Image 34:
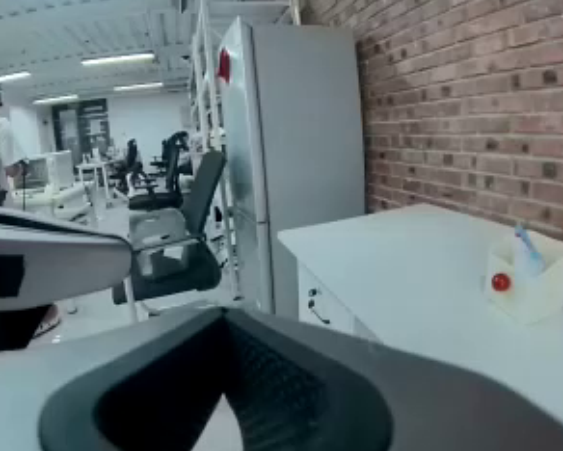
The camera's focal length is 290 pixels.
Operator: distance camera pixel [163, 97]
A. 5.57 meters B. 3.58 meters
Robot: B.
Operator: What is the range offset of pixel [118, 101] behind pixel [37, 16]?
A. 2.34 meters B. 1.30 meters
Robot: B.
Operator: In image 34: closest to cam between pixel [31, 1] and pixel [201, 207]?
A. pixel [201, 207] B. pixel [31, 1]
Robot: A.
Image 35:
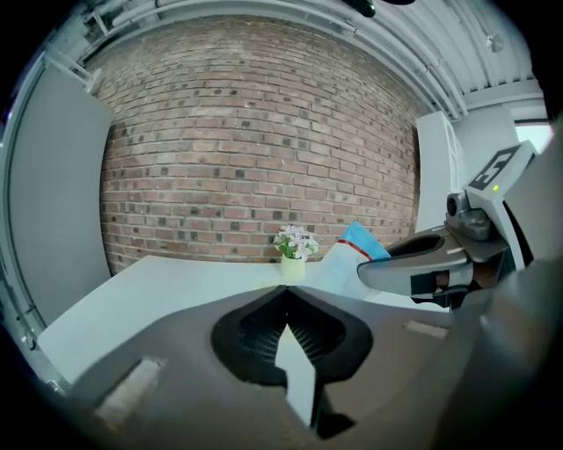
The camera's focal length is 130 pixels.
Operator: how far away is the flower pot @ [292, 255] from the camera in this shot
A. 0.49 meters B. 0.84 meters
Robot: A.
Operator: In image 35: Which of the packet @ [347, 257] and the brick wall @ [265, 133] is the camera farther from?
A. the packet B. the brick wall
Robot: B.
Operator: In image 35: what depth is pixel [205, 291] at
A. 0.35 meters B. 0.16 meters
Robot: A.
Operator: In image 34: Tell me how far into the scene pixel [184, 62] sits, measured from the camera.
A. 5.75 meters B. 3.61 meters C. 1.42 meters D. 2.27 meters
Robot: B.
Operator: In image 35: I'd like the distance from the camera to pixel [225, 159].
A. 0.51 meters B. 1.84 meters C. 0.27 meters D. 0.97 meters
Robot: A.
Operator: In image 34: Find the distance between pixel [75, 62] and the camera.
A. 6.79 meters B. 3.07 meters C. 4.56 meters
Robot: B.
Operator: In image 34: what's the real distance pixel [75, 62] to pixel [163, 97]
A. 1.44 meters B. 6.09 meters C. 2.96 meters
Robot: A.
